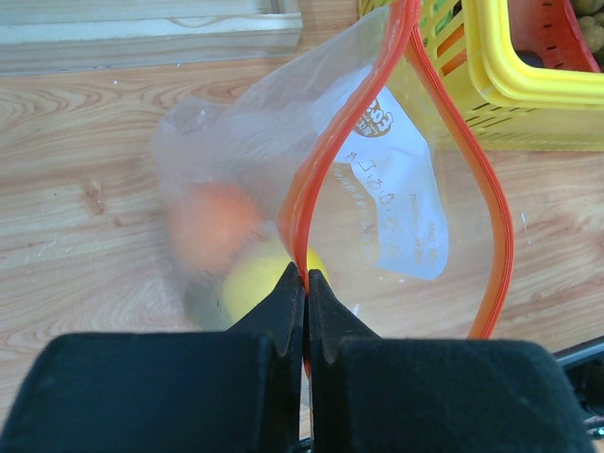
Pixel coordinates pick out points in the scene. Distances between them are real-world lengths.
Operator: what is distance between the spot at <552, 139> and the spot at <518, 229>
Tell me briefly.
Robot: Looks like 13.0 centimetres.
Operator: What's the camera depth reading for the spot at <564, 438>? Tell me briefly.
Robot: 2.9 centimetres or so.
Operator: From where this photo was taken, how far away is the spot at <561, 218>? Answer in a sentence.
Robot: The depth is 48.7 centimetres.
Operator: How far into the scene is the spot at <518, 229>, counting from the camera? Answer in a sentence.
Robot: The camera is 46.8 centimetres from the spot at <518, 229>.
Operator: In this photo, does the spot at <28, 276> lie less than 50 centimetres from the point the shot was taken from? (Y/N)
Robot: Y
